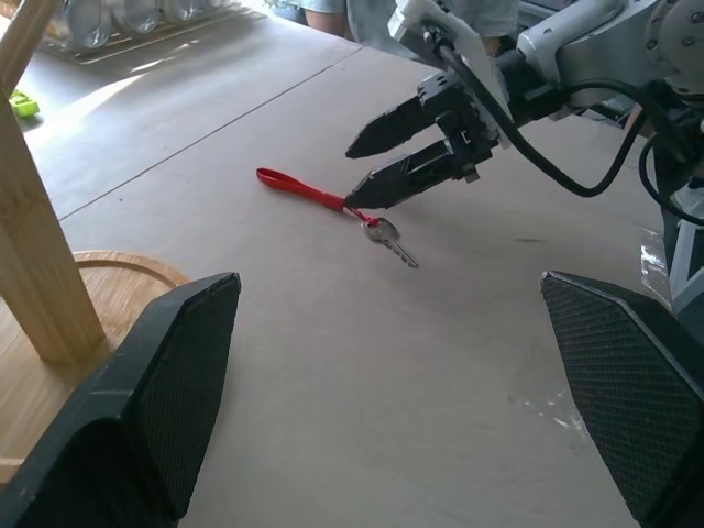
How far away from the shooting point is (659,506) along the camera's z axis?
61 millimetres

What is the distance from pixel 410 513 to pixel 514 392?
3.67 inches

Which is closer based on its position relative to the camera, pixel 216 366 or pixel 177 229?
pixel 216 366

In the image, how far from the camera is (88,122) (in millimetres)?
388

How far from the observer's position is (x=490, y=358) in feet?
0.848

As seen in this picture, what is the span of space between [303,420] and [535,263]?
21.3cm

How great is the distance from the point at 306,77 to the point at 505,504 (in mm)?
489

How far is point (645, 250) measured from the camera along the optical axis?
0.359 metres

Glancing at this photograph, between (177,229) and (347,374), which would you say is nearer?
(347,374)

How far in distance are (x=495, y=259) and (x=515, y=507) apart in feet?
0.572

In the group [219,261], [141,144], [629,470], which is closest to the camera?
[629,470]

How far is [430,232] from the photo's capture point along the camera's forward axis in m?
0.335

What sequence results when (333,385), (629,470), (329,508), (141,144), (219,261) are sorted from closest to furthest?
(629,470) → (329,508) → (333,385) → (219,261) → (141,144)

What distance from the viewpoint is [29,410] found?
0.612 feet

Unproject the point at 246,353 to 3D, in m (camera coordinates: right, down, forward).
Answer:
(-0.058, 0.048, 0.237)

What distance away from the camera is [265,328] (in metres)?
0.251

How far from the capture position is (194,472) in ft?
0.239

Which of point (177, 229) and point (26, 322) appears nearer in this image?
point (26, 322)

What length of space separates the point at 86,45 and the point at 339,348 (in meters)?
0.465

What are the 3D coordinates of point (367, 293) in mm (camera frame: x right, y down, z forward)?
(10, 18, 281)

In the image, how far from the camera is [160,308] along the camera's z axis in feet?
0.241

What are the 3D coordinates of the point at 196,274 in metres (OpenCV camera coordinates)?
(-0.099, 0.005, 0.274)

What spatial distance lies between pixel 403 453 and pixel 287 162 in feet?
0.871
